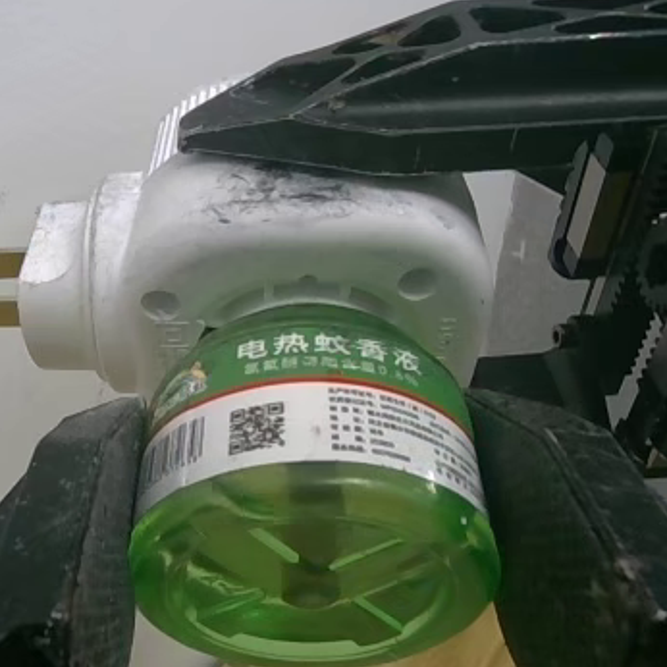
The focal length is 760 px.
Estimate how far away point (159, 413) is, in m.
0.087
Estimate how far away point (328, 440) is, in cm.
7.4
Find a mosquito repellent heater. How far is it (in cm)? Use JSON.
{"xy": [292, 257], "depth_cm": 9.1}
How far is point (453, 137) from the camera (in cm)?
9.7
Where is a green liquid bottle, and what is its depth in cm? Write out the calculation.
Location: (313, 525)
Endpoints: (139, 495), (481, 482)
Apparent size = sqrt((481 - 139)**2 + (495 - 482)**2) = 342 px
True size ~ 3.5 cm
Depth = focal length * true size / apparent size = 760 * 3.5 / 342 = 7.8 cm
